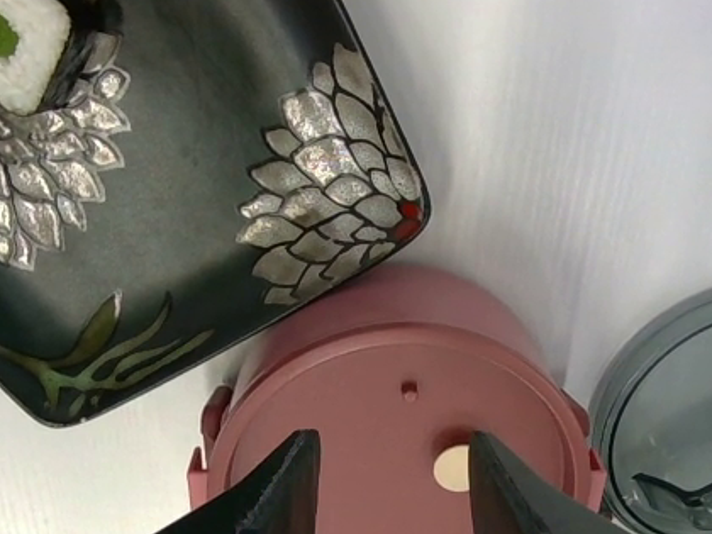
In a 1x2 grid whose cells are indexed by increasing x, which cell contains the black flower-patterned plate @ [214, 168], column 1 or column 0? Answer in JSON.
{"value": "column 0"}
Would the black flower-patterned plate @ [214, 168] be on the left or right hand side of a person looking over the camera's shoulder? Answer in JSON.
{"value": "left"}
